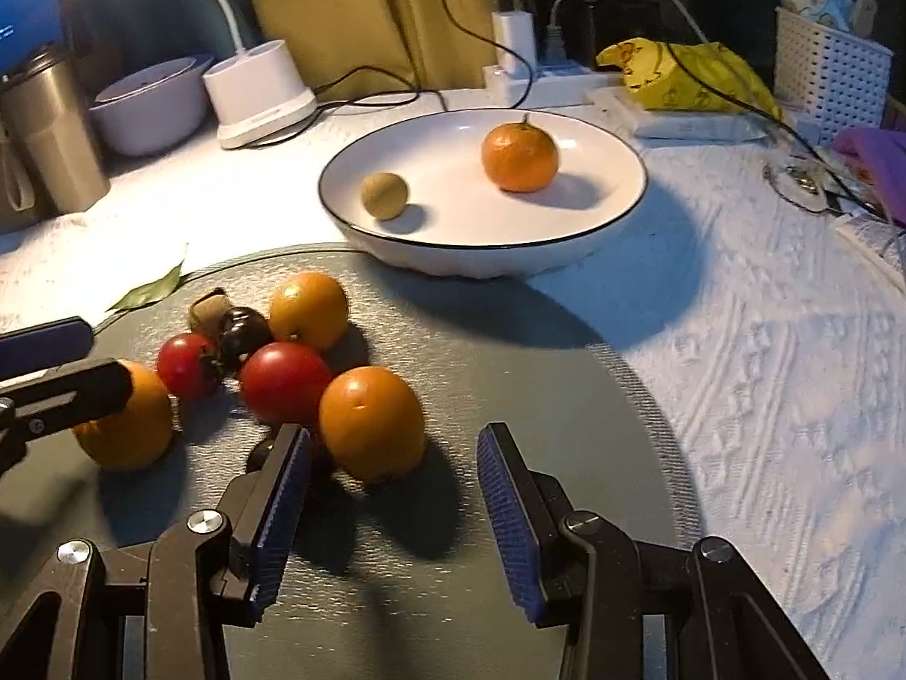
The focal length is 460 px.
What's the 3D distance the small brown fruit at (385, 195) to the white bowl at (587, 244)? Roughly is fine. 11 centimeters
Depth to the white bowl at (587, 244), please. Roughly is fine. 18 centimeters
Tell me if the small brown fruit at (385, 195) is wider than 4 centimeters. nope
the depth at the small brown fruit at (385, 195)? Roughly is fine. 23 centimeters
